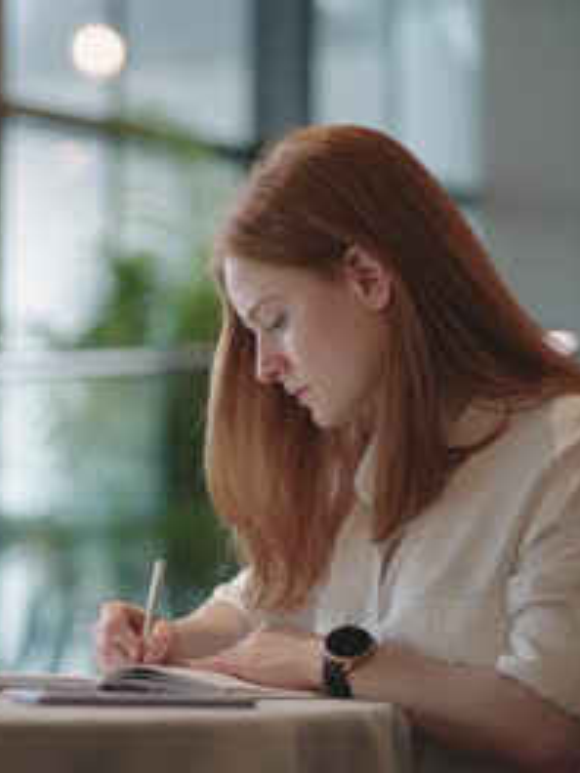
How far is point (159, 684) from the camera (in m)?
1.767
